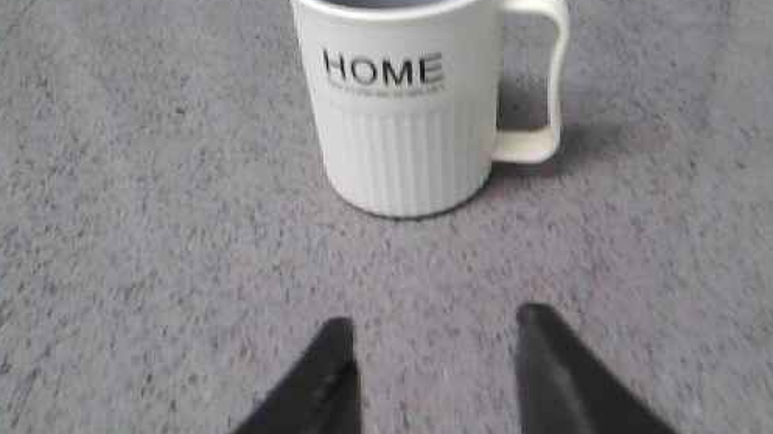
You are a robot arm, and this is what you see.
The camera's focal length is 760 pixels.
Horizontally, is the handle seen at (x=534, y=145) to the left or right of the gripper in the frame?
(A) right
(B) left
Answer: A
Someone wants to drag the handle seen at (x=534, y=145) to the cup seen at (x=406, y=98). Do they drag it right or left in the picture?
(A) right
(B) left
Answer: B
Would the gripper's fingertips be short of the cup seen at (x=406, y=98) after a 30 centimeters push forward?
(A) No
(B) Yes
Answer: A
